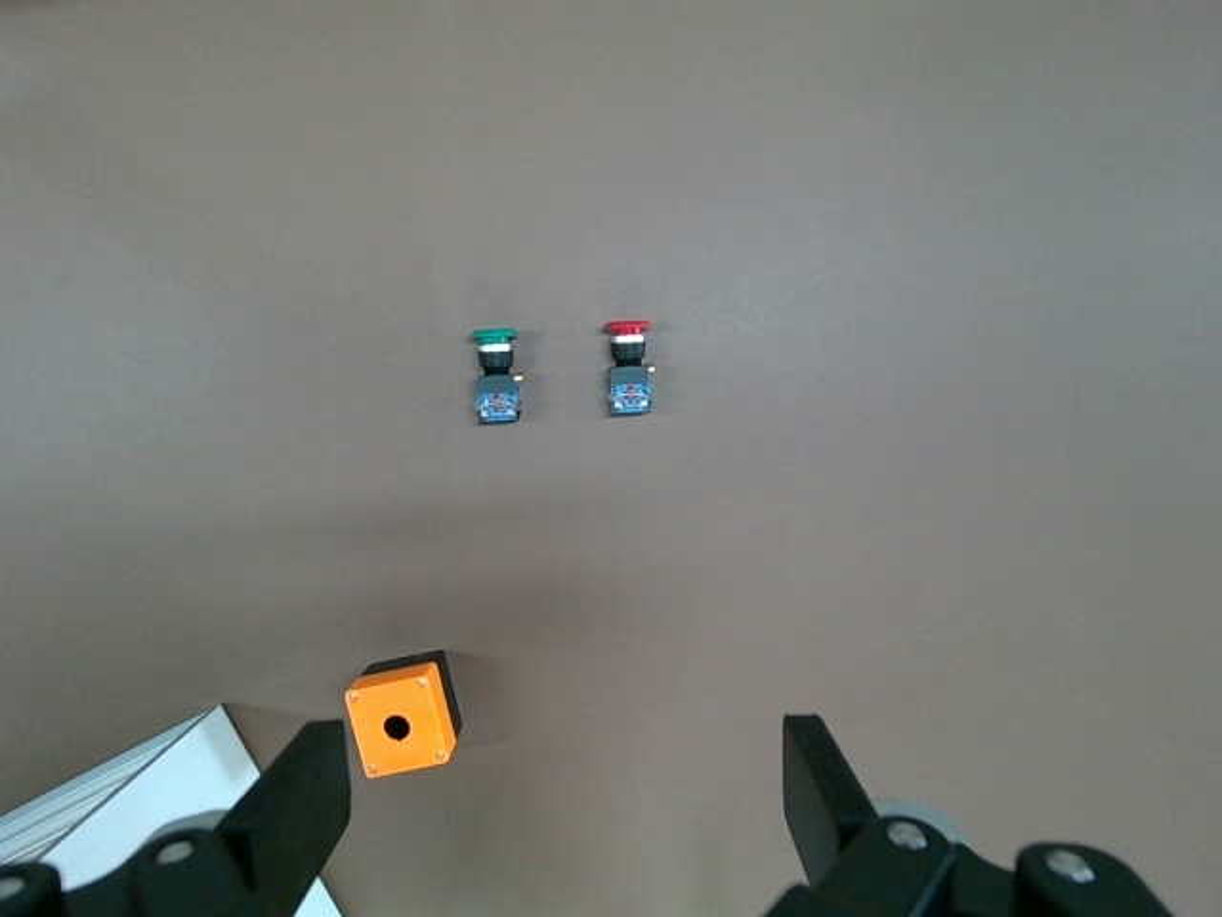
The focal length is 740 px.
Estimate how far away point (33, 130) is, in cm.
62.3
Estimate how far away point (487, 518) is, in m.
0.662
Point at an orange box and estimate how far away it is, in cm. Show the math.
Location: (405, 717)
Edges: (392, 660), (416, 768)
Size in pixels = sqrt((416 - 392)**2 + (768 - 660)**2) = 111 px
Actual size ~ 9.6 cm
Depth = focal length * actual size / size in pixels = 740 * 9.6 / 111 = 64.0 cm
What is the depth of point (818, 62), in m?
0.618
